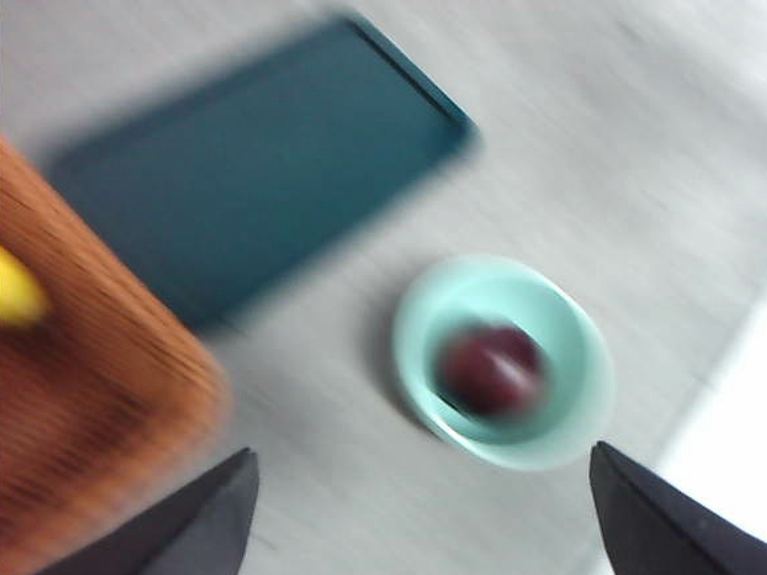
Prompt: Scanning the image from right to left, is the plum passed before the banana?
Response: yes

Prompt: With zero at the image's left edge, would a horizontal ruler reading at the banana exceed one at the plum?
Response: no

